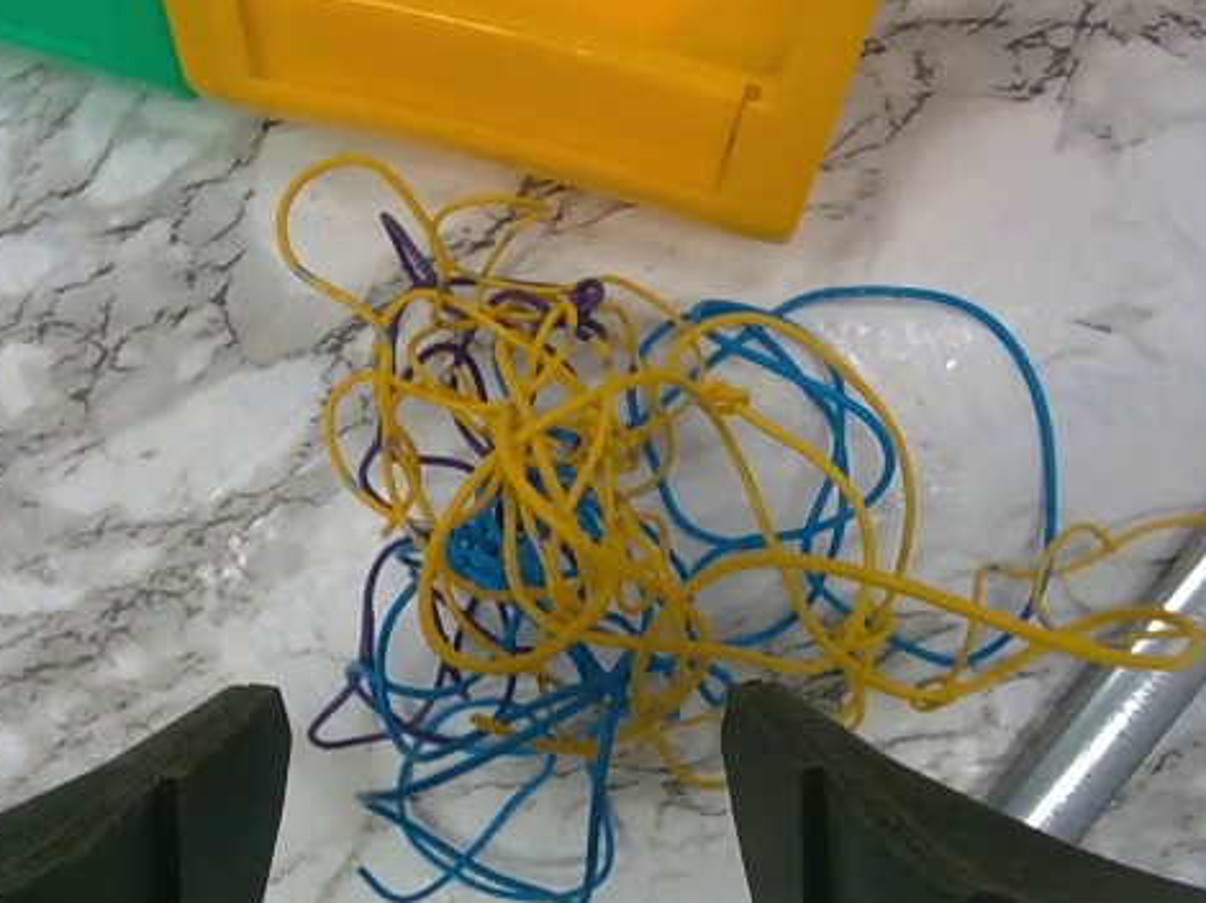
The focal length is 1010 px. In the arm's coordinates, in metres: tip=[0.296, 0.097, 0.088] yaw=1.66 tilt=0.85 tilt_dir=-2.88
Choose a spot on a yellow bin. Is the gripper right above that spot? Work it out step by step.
Yellow bin: pixel (676, 80)
Spot straight below the gripper: (572, 656)
Gap right in the image ≈ 0.024 m
Gap up in the image ≈ 0.100 m
Image right, in the arm's axes = (cos(yaw), sin(yaw)) = (cos(1.66), sin(1.66)) = (-0.089, 0.996)
Image up, in the arm's axes = (-sin(yaw), cos(yaw)) = (-0.996, -0.089)
Move = gap right × image right + gap up × image up = 0.024 × (-0.089, 0.996) + 0.100 × (-0.996, -0.089) = (-0.102, 0.015) m
Goal = tip + move = (0.296, 0.097) + (-0.102, 0.015) = (0.194, 0.112) m
Length of the move = √((-0.102)² + 0.015²) = 0.103 m
Lined up (within 0.02 m)? 0.103 ≥ 0.02, so no
